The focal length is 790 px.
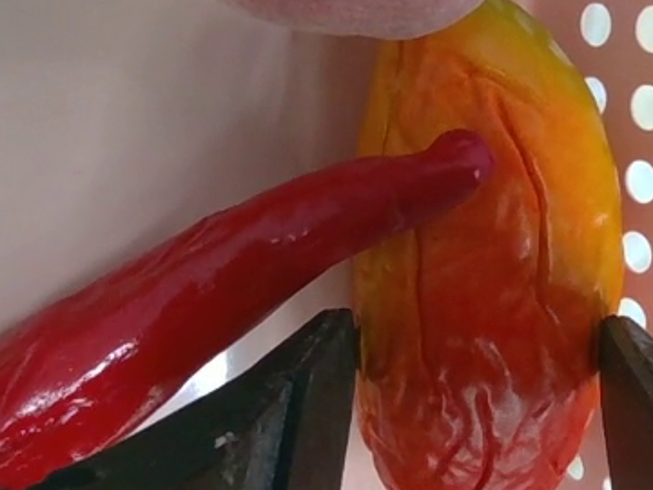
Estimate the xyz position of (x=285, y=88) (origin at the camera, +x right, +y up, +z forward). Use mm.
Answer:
(-7, 30, 155)

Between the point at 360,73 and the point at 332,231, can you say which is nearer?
the point at 332,231

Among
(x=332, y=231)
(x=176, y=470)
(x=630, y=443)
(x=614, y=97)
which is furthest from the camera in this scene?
(x=614, y=97)

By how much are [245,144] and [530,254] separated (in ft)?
0.199

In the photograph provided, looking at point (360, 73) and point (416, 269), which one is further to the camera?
point (360, 73)

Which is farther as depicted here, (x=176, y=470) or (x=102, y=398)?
(x=102, y=398)

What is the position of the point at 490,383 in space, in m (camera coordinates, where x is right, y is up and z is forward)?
(0.027, -0.023, 0.129)

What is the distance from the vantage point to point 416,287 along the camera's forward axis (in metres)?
0.131

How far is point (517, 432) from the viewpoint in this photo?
0.429 feet

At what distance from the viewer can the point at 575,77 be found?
0.439ft

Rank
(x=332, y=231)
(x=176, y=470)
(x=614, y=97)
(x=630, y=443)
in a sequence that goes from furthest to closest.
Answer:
(x=614, y=97) → (x=332, y=231) → (x=630, y=443) → (x=176, y=470)

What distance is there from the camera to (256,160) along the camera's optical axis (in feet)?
0.516

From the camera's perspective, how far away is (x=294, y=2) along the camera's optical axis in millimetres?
106

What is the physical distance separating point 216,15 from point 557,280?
3.04 inches

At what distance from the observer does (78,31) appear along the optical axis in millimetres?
139

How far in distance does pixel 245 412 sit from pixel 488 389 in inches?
1.90

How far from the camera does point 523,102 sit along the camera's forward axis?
126mm

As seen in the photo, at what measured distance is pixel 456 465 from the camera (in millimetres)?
133

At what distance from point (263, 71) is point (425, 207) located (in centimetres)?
4.6

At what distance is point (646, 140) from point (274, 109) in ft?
0.239

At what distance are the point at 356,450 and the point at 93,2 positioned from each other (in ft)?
0.361

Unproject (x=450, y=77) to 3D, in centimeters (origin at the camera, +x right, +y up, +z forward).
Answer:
(2.1, 2.8, 12.8)

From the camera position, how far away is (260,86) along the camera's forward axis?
153 millimetres
